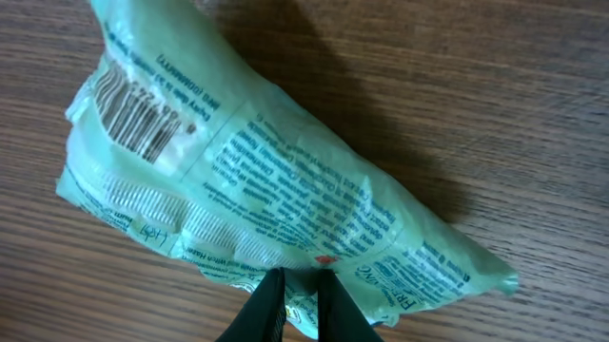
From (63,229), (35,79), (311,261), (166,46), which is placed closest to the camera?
(166,46)

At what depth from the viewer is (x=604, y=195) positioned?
0.088 meters

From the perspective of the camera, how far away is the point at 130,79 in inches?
2.57

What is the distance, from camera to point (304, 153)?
0.073m

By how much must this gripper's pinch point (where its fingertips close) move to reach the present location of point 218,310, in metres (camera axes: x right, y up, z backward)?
(-0.039, -0.031, -0.049)

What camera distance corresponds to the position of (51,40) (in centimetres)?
10.3

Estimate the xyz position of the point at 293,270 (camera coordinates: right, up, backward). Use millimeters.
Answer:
(-2, -29, -88)

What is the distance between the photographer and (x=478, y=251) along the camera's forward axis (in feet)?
0.275

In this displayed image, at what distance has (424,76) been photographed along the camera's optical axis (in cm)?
8.5

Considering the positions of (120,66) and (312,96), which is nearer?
(120,66)

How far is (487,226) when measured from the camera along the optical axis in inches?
3.91

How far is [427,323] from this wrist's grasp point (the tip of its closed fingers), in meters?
0.062

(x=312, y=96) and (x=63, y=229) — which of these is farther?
(x=63, y=229)

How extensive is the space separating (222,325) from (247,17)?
135 mm

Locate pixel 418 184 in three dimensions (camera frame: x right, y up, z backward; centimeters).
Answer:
(3.7, -0.5, -9.8)

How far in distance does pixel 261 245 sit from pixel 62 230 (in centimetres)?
11.7

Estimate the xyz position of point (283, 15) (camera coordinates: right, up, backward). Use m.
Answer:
(-0.005, 0.043, -0.086)

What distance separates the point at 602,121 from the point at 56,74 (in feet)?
0.558

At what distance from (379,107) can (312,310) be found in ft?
0.210

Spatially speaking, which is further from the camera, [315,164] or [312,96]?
[312,96]

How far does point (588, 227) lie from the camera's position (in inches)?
3.66

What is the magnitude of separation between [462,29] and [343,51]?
0.102ft

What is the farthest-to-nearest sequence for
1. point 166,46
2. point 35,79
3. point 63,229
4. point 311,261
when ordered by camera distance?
point 63,229 > point 35,79 > point 311,261 > point 166,46

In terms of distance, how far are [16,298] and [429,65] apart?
24.0 centimetres

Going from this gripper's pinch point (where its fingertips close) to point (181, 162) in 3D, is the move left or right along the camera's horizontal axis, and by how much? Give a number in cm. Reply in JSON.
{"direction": "left", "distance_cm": 2.7}

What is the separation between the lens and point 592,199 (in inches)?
3.53

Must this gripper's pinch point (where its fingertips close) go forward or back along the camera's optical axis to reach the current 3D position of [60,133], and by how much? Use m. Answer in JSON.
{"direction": "forward", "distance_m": 0.024}
